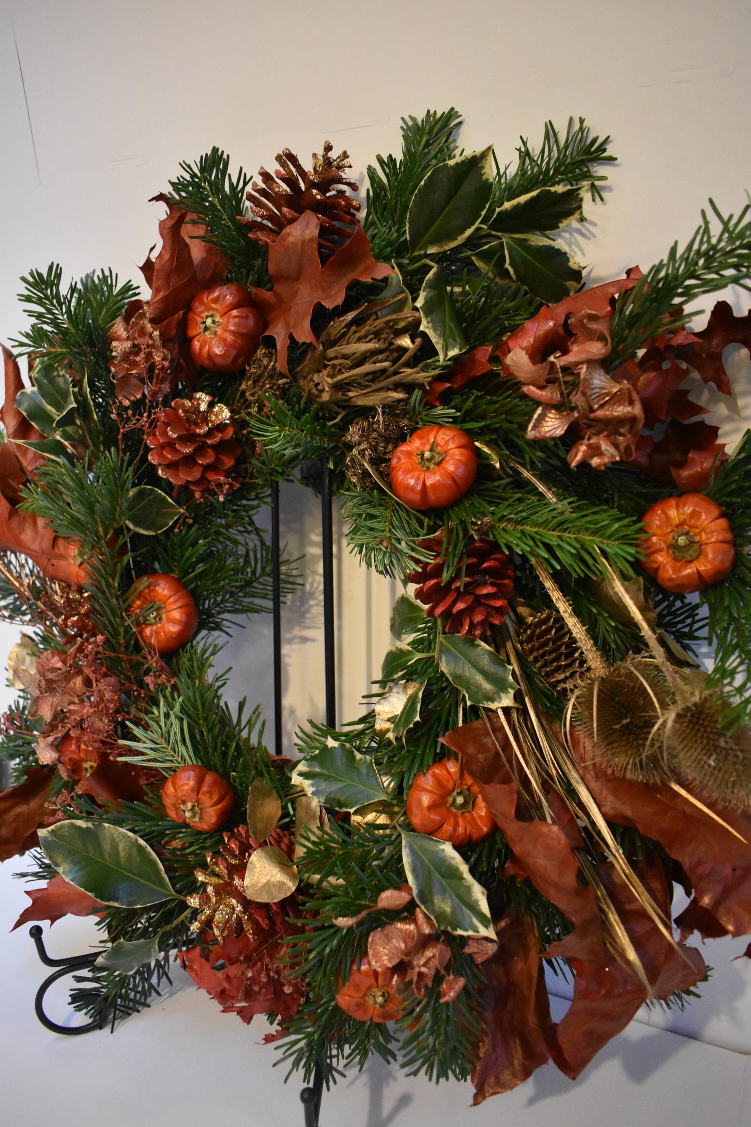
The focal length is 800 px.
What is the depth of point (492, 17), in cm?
38.7
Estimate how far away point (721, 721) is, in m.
0.261
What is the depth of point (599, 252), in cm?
38.6
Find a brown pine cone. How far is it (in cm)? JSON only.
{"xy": [303, 198], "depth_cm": 37.3}
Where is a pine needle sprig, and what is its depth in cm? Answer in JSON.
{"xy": [405, 179], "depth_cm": 38.3}
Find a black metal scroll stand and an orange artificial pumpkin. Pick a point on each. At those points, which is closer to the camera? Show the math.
Black metal scroll stand: pixel (331, 719), depth ≈ 42.9 cm
Orange artificial pumpkin: pixel (687, 544), depth ≈ 32.2 cm
Depths: 32.2 < 42.9
Closer to the camera: orange artificial pumpkin
